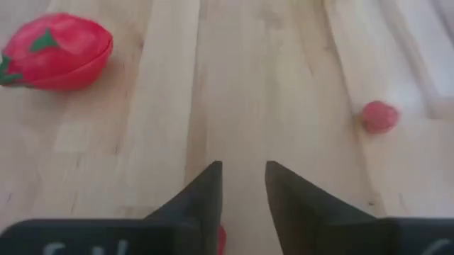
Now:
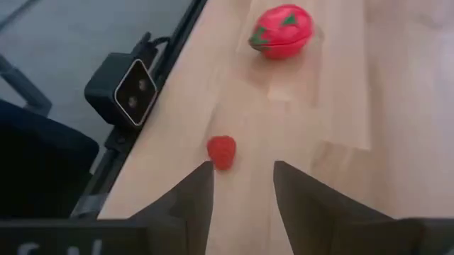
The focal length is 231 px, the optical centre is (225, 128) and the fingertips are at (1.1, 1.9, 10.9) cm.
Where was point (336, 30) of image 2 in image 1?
[161, 35]
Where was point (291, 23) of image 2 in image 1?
[45, 48]
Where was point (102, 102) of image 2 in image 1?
out of view
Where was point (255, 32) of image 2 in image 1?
[3, 62]
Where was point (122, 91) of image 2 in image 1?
out of view
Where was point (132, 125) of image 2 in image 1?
out of view
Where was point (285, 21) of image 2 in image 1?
[33, 46]
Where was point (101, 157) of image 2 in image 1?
out of view
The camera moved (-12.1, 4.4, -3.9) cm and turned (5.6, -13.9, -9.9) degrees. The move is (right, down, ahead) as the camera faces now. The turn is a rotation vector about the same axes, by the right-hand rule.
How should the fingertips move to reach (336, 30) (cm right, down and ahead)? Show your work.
In image 1: (161, 35)
Lens distortion: small
Corrected for the turn = (161, 35) rotated by (-5.6, 13.9, 9.9) degrees = (233, 58)
Shift in x = 233 - 336 = -103 px
Pixels from centre = 233 - 225 = 8 px
Depth = (focal length * move right - pixels from centre * move ahead) / shift = (231 * (-12.1) - 8 * (-3.9)) / (-103) = (-2795.1 - (-31.2)) / (-103) = -2763.9 / (-103) = 26.8 cm
Right of the camera ~ 13.1 cm
Down from the camera ~ -11.6 cm
From the fingertips = (right, down, depth) - fingertips = (13.1, -11.6, 26.8) - (1.1, 1.9, 10.9) = (12.0, -13.5, 15.9) cm
Between the fingers? no
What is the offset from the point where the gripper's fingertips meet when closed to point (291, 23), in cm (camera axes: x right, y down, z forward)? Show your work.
In image 1: (45, 48)
Lens distortion: small
Corrected for the turn = (45, 48) rotated by (-5.6, 13.9, 9.9) degrees = (137, 61)
Shift in x = 137 - 291 = -154 px
Pixels from centre = 137 - 225 = -88 px
Depth = (focal length * move right - pixels from centre * move ahead) / shift = (231 * (-12.1) - (-88) * (-3.9)) / (-154) = (-2795.1 - 343.2) / (-154) = -3138.3 / (-154) = 20.4 cm
Right of the camera = (x - centre x) * depth / focal length = (291 - 225) * 20.4 / 231 = 5.8 cm
Down from the camera = (y - centre y) * depth / focal length = (23 - 128) * 20.4 / 231 = -9.3 cm
From the fingertips = (right, down, depth) - fingertips = (5.8, -9.3, 20.4) - (1.1, 1.9, 10.9) = (4.7, -11.2, 9.5) cm
Between the fingers? no
